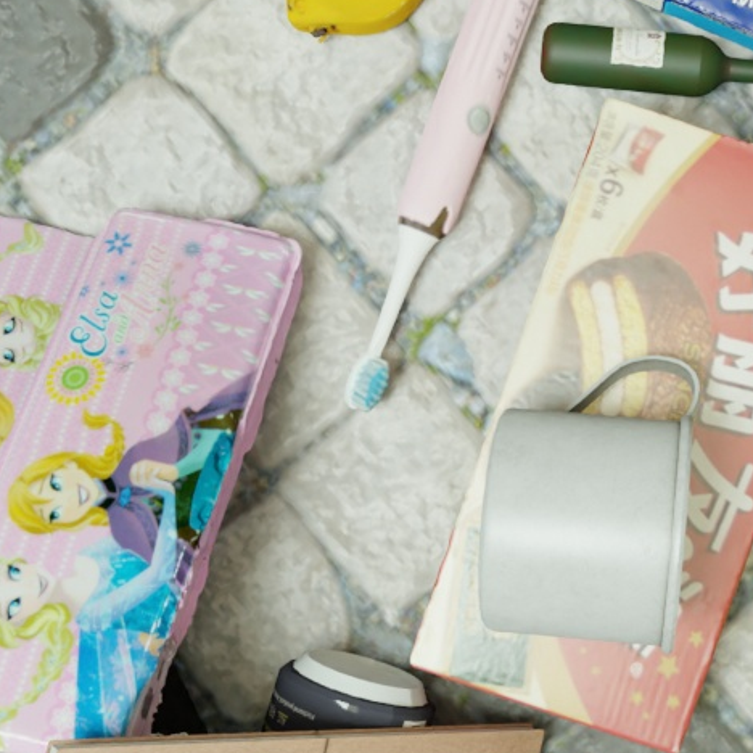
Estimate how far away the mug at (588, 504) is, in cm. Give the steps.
Edges: (639, 357), (637, 647)
True size ≈ 10.4 cm
Apparent size = sqrt((639 - 637)^2 + (647 - 357)^2) = 290 px
Focal length ≈ 1480 px
Distance from the camera = focal length * true size / apparent size = 1480 * 10.4 / 290 = 53.1 cm
